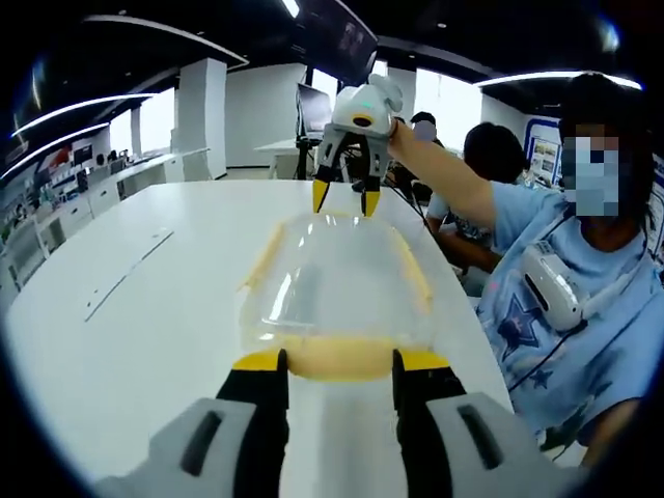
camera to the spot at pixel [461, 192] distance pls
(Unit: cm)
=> ~34.7 cm
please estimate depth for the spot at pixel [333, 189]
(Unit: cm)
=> ~68.4 cm
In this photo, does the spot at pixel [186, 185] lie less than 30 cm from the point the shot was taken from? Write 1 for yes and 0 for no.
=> 0
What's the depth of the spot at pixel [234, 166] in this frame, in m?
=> ~4.458 m
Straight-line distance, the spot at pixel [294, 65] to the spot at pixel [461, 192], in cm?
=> ~494.3 cm
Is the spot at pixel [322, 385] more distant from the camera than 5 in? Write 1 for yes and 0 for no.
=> 1
